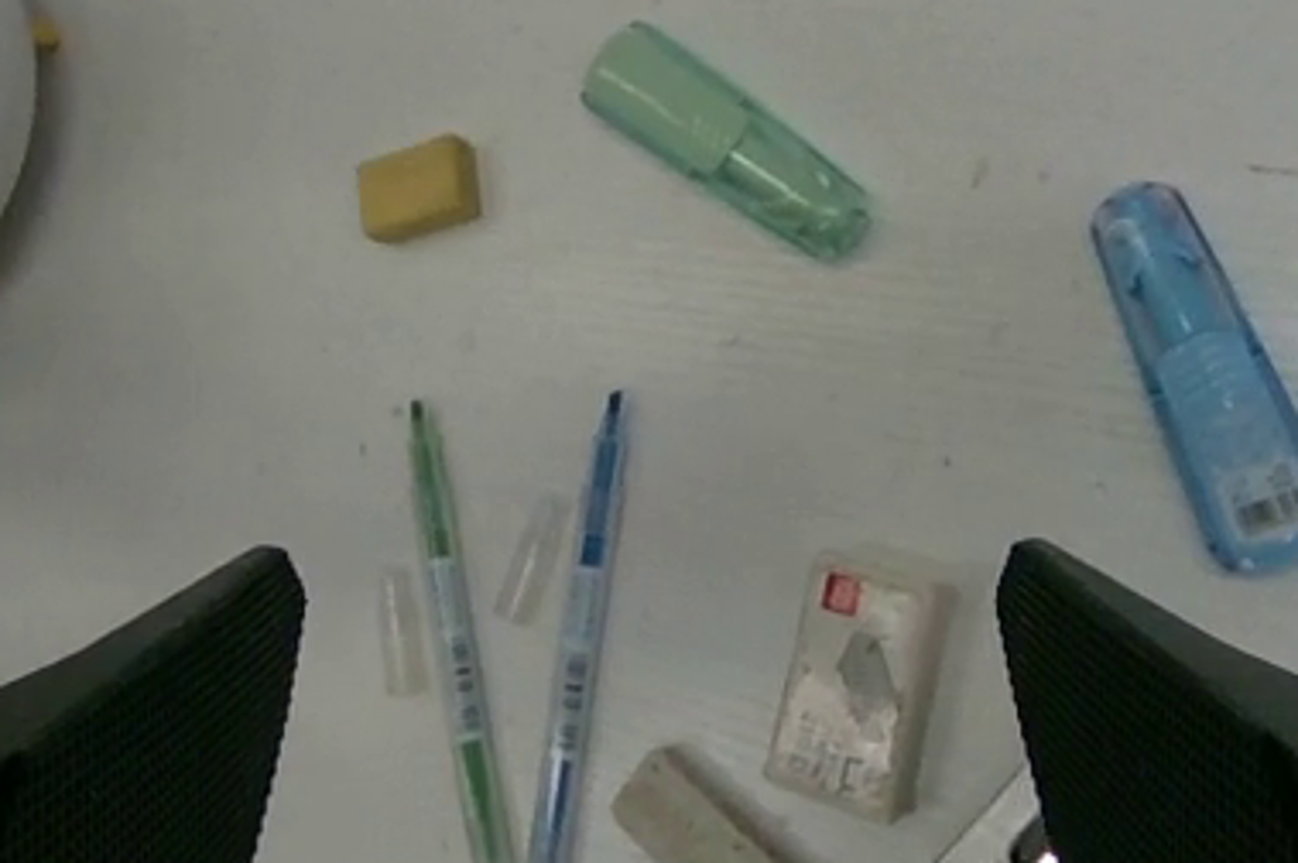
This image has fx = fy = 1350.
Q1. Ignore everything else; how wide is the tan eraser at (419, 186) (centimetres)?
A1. 2.4 centimetres

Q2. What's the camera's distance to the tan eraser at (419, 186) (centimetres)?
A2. 36.9 centimetres

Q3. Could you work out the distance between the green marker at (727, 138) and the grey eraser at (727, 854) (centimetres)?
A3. 16.9 centimetres

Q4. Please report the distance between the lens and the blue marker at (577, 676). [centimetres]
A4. 33.7 centimetres

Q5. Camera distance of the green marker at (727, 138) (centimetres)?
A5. 33.0 centimetres

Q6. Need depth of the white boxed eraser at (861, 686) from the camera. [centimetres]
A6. 29.5 centimetres

